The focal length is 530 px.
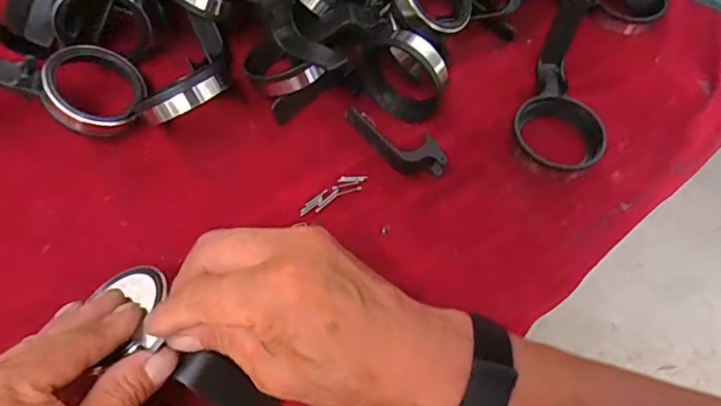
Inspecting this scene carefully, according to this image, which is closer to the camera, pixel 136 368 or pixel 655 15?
pixel 136 368

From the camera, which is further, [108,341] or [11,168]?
[11,168]

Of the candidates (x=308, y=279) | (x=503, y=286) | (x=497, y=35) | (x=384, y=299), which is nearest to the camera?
(x=308, y=279)

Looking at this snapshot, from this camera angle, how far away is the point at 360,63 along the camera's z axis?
0.430m

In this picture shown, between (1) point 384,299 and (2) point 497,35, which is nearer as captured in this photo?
(1) point 384,299

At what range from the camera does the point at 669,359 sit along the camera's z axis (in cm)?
115.3

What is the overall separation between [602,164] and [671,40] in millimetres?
173

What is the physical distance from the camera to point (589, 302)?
45.70 inches

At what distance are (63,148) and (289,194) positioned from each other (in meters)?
0.171

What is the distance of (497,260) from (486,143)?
9.6 cm

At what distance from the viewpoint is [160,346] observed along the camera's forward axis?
10.94 inches

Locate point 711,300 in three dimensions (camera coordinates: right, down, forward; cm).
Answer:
(74.7, 20.7, 112.9)

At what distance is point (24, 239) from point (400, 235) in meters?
0.266

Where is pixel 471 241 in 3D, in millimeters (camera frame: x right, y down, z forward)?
(82, 28, 395)

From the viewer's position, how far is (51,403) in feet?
0.759

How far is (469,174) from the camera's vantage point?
0.414m

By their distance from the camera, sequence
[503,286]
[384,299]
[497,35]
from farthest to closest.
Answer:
[497,35] > [503,286] > [384,299]

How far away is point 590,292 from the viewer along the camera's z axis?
116.6 cm

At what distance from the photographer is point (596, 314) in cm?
116.1

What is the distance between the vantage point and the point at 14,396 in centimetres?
21.9

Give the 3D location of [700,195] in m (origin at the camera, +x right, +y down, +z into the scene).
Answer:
(0.857, -0.018, 1.337)

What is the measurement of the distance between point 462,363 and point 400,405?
0.036 metres

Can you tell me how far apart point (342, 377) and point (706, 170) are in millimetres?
1511
